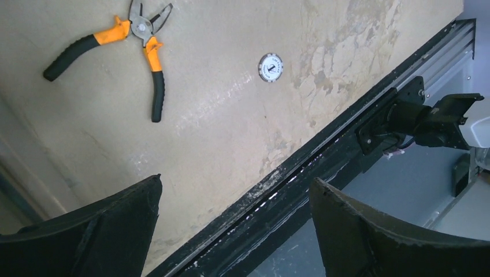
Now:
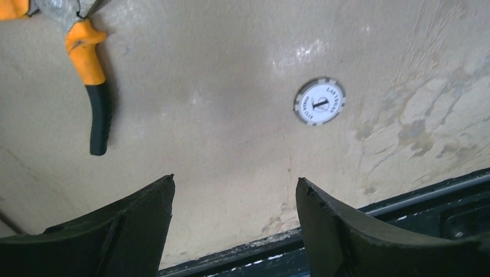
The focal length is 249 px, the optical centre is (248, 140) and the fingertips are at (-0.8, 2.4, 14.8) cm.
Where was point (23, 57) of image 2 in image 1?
[113, 65]
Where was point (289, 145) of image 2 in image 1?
[262, 98]
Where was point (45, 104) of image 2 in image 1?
[121, 95]
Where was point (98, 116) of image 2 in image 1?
[160, 92]
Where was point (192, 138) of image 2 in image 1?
[209, 103]
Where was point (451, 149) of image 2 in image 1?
[342, 86]
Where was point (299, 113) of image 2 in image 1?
[262, 75]
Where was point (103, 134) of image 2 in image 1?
[161, 105]
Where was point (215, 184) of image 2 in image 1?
[225, 137]
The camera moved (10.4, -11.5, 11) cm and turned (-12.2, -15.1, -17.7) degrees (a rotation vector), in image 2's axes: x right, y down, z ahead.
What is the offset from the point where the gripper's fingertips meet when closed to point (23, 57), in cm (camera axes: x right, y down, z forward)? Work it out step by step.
Same point in image 1: (113, 65)
Lens distortion: small
Without the rotation = (113, 65) rotated by (12.2, 15.1, 17.7) degrees = (215, -17)
Shift in x = 215 − 23 = 192 px
Pixels from centre = 215 − 248 = -33 px
Depth = (focal length × move right − pixels from centre × move ahead) ÷ shift = (249 × 10.4 − (-33) × 11) ÷ 192 = (2589.6 − (-363)) ÷ 192 = 2952.6 ÷ 192 = 15.4 cm
Right of the camera ≈ -14.1 cm
Down from the camera ≈ -5.2 cm
From the fingertips = (right, down, depth) − fingertips = (-14.1, -5.2, 15.4) − (-0.8, 2.4, 14.8) = (-13.3, -7.6, 0.6) cm
Would closing now pinch that exact spot? no
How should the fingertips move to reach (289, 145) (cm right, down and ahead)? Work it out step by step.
Same point in image 1: (262, 98)
Lens distortion: small
Without the rotation = (262, 98) rotated by (12.2, 15.1, 17.7) degrees = (355, 55)
Shift in y = 55 − 145 = -90 px
Pixels from centre = 55 − 140 = -85 px
Depth = (focal length × move down − pixels from centre × move ahead) ÷ shift = (249 × (-11.5) − (-85) × 11) ÷ (-90) = (-2863.5 − (-935)) ÷ (-90) = -1928.5 ÷ (-90) = 21.4 cm
Right of the camera = (x − centre x) × depth ÷ focal length = (289 − 248) × 21.4 ÷ 249 = 3.5 cm
Down from the camera = (y − centre y) × depth ÷ focal length = (145 − 140) × 21.4 ÷ 249 = 0.4 cm
From the fingertips = (right, down, depth) − fingertips = (3.5, 0.4, 21.4) − (-0.8, 2.4, 14.8) = (4.3, -2.0, 6.6) cm
Would closing now pinch that exact spot? no
